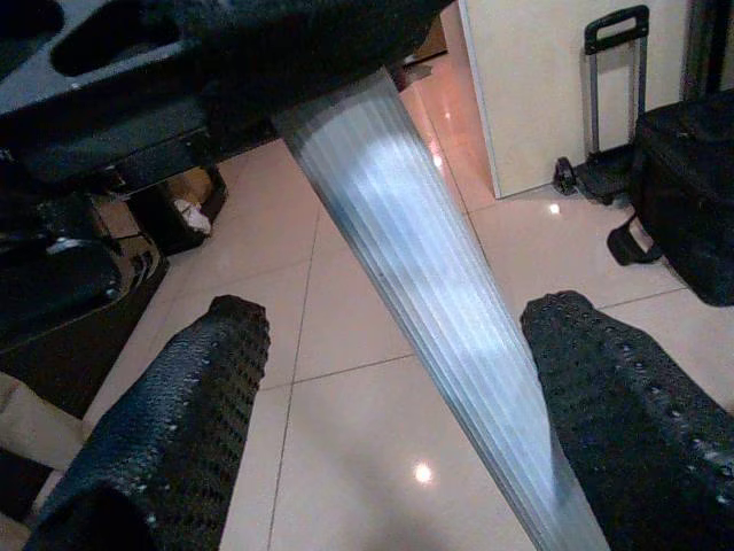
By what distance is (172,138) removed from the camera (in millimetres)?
70

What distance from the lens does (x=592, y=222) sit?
3.388ft

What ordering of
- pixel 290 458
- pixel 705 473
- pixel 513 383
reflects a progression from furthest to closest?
pixel 290 458
pixel 513 383
pixel 705 473

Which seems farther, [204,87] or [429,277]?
[429,277]

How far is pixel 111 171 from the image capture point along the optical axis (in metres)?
0.082

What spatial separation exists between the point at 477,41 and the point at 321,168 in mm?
1135

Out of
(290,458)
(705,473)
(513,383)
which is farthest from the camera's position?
(290,458)

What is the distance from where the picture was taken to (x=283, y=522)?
845 millimetres

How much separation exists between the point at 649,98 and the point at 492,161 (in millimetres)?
377

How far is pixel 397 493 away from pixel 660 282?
2.094ft

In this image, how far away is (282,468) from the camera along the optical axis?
2.994 feet

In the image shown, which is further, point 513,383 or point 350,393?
point 350,393

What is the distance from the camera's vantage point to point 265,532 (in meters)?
0.846

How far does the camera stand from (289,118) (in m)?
0.080

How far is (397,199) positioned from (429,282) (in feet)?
0.056

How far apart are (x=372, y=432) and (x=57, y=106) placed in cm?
89.6

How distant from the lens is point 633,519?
0.063m

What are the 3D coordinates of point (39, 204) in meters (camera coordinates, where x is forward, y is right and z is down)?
(0.079, -0.055, -0.011)

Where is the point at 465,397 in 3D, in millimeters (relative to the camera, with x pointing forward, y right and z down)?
(91, 20, 25)

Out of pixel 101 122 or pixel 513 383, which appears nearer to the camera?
pixel 101 122

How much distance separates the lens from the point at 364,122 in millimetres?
81

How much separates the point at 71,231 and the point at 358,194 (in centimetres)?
5.3

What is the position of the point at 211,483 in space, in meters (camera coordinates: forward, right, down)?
(0.065, -0.021, 0.030)
